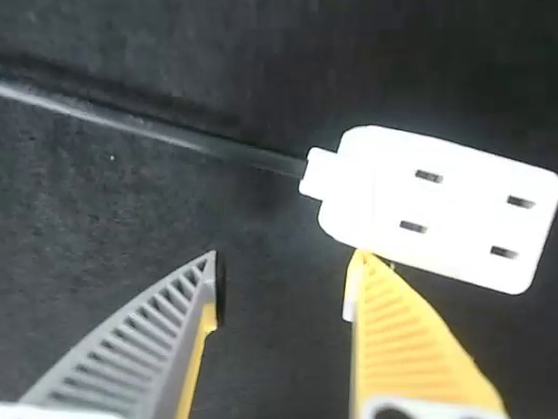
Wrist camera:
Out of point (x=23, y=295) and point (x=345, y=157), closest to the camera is point (x=345, y=157).
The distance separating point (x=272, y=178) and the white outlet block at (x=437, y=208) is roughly 4.3 centimetres.
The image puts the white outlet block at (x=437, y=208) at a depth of 12.0 centimetres.
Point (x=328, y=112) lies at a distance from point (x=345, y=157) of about 1.3 centimetres.
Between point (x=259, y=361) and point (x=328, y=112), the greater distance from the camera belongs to point (x=259, y=361).
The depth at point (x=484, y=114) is 12.5 centimetres.
